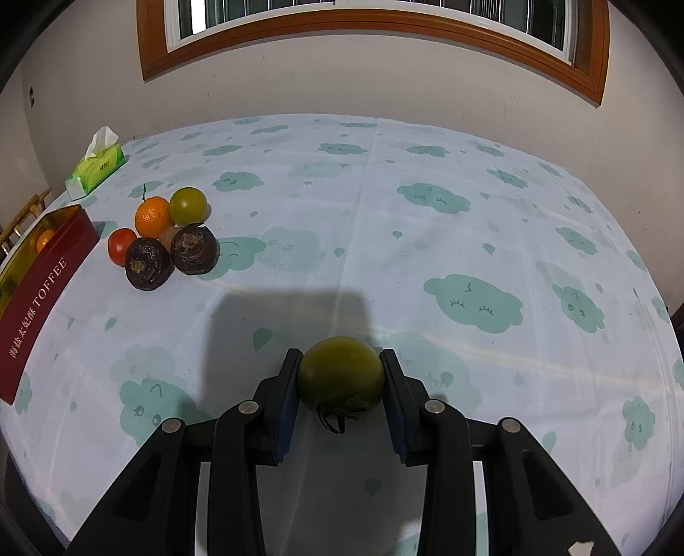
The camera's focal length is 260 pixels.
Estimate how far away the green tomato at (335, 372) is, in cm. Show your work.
Actual size ~ 3.3 cm
Edges: (313, 345), (367, 411)
Size in the image = sqrt((367 - 313)**2 + (411 - 345)**2) = 85 px
Depth = focal length * actual size / size in the image = 260 * 3.3 / 85 = 10.1 cm
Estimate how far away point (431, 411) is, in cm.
7.2
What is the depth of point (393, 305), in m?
0.15
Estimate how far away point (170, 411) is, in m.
0.11
